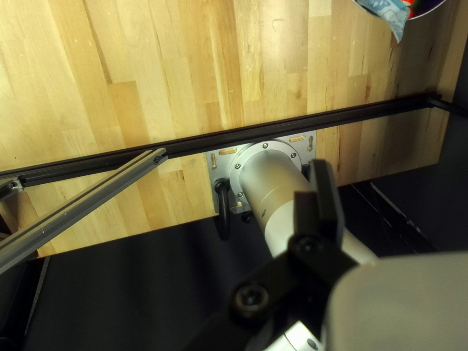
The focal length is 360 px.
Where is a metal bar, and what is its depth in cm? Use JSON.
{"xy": [70, 168], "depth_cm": 49.7}
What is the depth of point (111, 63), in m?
0.46
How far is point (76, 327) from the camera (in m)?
0.71
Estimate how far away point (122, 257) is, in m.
0.85
